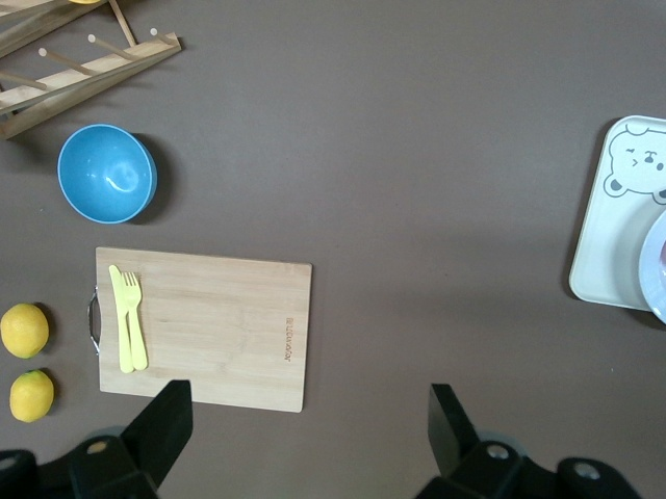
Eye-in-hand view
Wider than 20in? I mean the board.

No

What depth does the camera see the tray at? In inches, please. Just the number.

23.0

